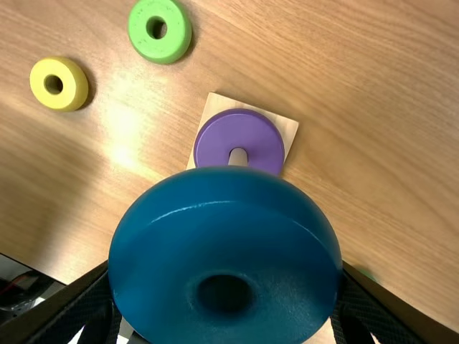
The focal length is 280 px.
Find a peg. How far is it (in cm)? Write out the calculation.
Location: (238, 156)
Endpoints: (229, 156), (247, 157)
Span in pixels = √((247 - 229)² + (157 - 156)²) = 18 px
Actual span ≈ 1.4 cm
Distance from the camera = focal length · actual span / span in pixels = 280 · 1.4 / 18 = 21.8 cm
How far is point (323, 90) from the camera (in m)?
0.251
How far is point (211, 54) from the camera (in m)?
0.248
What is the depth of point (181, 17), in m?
0.223
